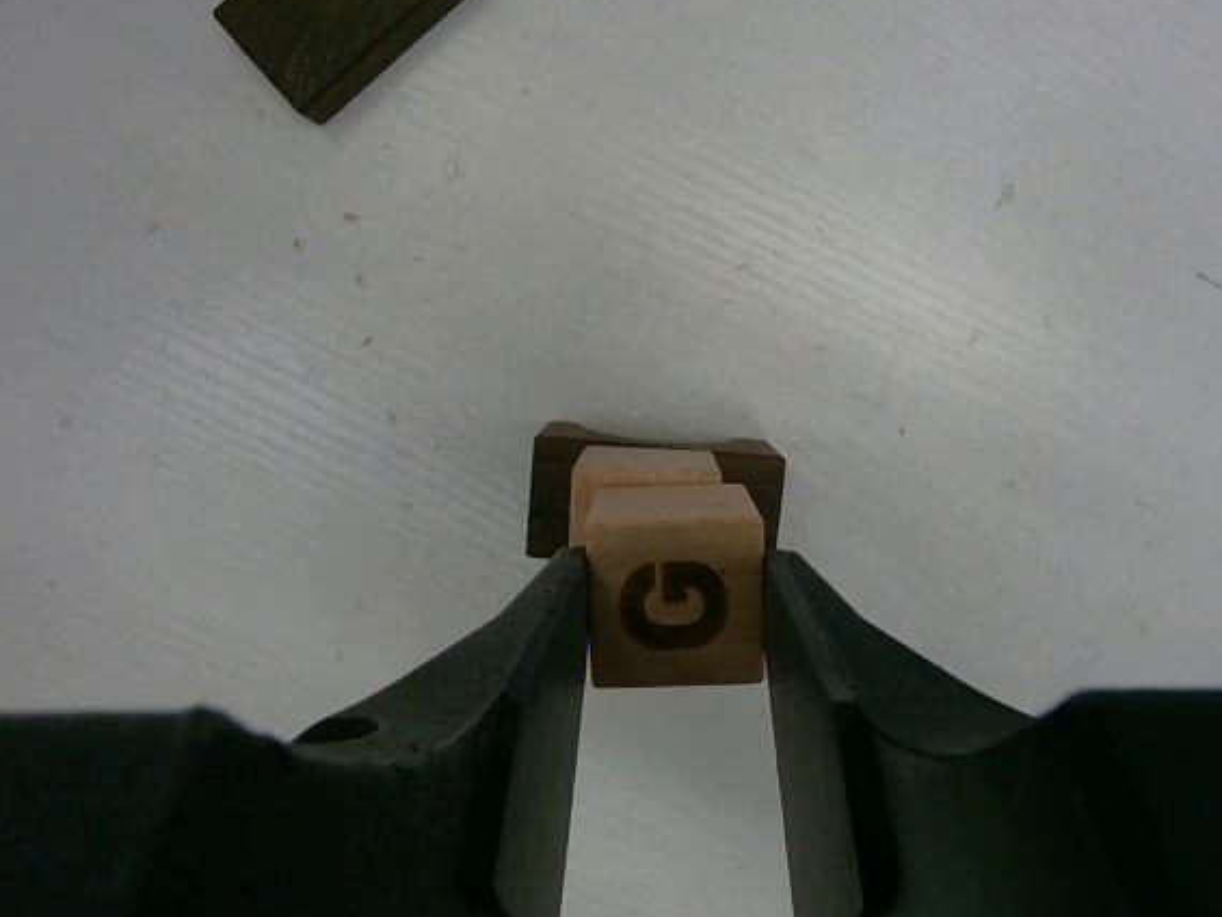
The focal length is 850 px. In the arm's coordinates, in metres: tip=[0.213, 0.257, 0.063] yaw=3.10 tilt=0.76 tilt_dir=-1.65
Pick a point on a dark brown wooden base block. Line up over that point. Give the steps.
Dark brown wooden base block: at (552, 507)
Where the gripper would land: (682, 552)
Gap right in the image: about -0.028 m
Gap up in the image: about 0.000 m
Image right, in the arm's axes = (cos(yaw), sin(yaw)) = (cos(3.10), sin(3.10)) = (-0.999, 0.042)
Image up, in the arm's axes = (-sin(yaw), cos(yaw)) = (-0.042, -0.999)
Move = gap right * image right + gap up * image up = -0.028 * (-0.999, 0.042) + 0.000 * (-0.042, -0.999) = (0.028, -0.001) m
New position = tip + move = (0.213, 0.257) + (0.028, -0.001) = (0.241, 0.256) m
Distance to move = sqrt(0.028^2 + (-0.001)^2) = 0.028 m
Already lined up (within 0.02 m)? 0.028 >= 0.02, so no
